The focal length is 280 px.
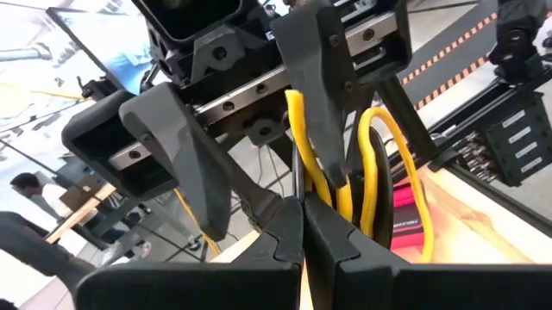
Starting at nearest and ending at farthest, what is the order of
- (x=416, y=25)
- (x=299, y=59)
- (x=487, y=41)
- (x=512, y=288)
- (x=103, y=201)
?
(x=512, y=288) → (x=299, y=59) → (x=487, y=41) → (x=103, y=201) → (x=416, y=25)

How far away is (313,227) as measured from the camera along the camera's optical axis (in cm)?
7.9

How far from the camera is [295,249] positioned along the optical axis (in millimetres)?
63

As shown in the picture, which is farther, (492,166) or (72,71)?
(72,71)

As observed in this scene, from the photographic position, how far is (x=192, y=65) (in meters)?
0.15

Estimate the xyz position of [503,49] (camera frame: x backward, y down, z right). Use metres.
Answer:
(-0.544, -0.214, 0.443)

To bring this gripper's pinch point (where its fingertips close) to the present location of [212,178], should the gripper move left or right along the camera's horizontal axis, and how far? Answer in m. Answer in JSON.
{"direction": "left", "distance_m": 0.037}

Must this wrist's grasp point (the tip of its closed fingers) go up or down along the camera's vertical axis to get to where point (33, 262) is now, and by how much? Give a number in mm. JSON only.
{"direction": "down", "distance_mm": 544}

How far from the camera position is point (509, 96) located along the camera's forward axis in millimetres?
564

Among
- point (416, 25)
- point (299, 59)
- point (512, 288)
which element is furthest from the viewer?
point (416, 25)

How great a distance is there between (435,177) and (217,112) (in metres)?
0.54

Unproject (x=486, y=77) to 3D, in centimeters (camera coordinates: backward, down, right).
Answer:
(-182.8, -53.5, 137.4)

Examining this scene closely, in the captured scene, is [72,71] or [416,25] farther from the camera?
[72,71]

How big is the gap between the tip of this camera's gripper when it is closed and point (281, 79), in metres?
0.07

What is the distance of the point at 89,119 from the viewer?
0.14 m

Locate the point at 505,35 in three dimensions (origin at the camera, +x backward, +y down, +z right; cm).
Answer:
(-52.7, -23.3, 43.4)

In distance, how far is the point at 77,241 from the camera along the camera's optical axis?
2842mm

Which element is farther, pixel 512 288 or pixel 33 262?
pixel 33 262

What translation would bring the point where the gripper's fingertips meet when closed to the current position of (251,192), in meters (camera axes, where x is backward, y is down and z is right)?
(-0.480, 0.054, -0.067)

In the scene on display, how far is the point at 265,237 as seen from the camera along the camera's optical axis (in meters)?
0.07

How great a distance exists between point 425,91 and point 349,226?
7.869 ft

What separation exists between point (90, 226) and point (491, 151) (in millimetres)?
3357

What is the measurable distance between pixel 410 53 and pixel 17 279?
4.89 m

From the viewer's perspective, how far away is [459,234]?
0.44m

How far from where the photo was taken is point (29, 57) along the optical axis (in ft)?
11.63

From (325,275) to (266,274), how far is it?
0.04 meters

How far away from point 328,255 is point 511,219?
0.48 m
